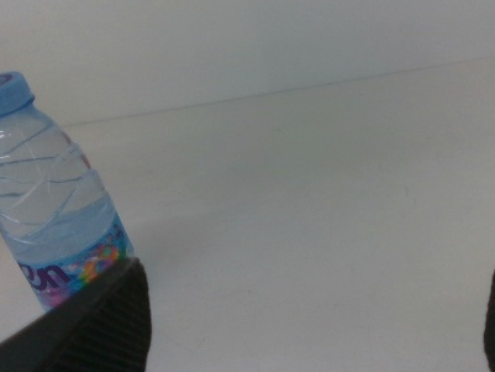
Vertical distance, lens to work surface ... 0.258 m
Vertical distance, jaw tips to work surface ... 0.171 m
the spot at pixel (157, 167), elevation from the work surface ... 0.000 m
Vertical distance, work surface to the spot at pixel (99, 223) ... 0.069 m
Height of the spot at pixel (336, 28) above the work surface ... 0.064 m
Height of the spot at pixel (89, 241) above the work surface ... 0.062 m
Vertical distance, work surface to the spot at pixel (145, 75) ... 0.045 m
